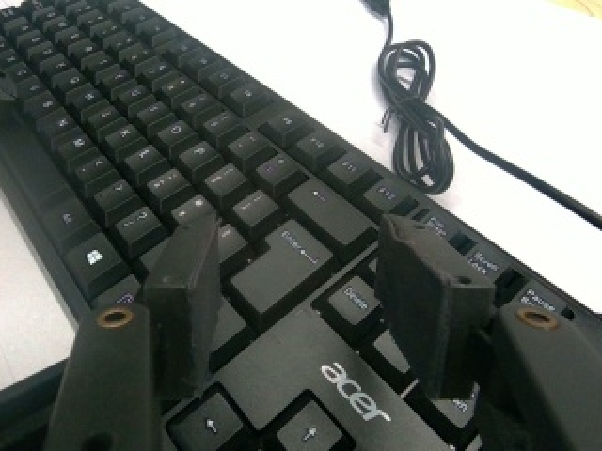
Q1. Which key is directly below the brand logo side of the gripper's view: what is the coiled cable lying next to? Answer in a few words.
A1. The keyboard

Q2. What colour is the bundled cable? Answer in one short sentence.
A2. The bundled cable is black.

Q3. Estimate the distance between the camera and the surface at (301, 401). Report lengths in cm. Digits only.
A3. 11.9

Q4. Between the surface at (471, 132) and the keyboard seen at (147, 141), which is further from where the shot was taken?
A4. surface at (471, 132)

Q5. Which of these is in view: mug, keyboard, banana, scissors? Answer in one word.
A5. Keyboard

Q6. I'd like to know which is nearer the camera: the surface at (409, 264) or the surface at (454, 113).
A6. surface at (409, 264)

